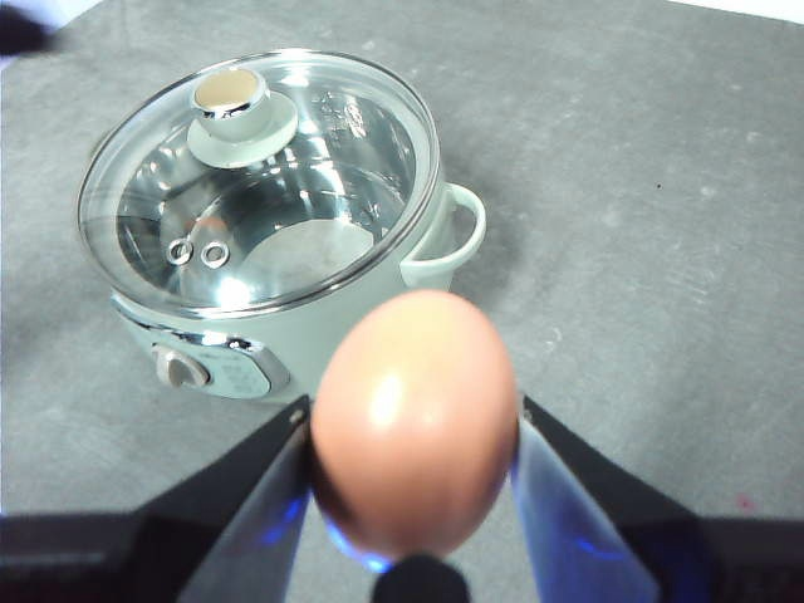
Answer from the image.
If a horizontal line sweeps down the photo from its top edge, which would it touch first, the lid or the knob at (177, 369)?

The lid.

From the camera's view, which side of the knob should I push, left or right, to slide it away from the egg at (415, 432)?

Right.

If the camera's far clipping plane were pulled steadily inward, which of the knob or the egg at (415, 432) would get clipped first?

The knob.

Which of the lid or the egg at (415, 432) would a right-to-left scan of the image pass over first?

The egg.

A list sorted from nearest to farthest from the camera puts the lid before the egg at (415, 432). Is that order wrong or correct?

Wrong.

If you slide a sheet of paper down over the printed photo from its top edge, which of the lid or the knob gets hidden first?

The lid.

